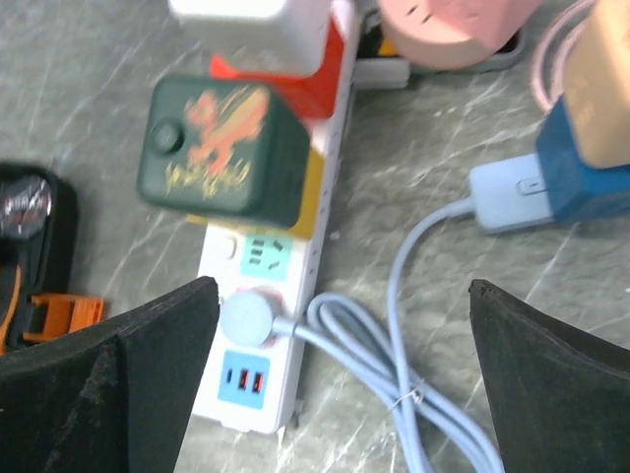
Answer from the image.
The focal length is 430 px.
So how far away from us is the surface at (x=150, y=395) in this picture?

Approximately 107 mm.

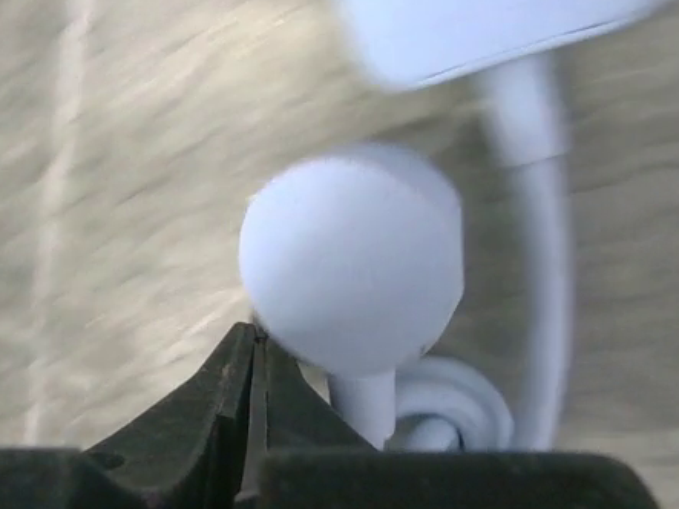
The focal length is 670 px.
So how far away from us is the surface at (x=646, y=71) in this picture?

Approximately 120 mm.

